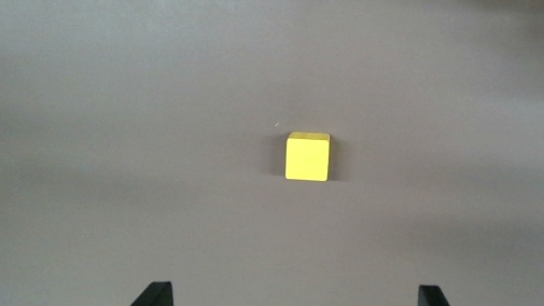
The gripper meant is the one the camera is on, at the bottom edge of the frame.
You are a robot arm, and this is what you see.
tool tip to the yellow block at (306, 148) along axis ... 32.5 cm
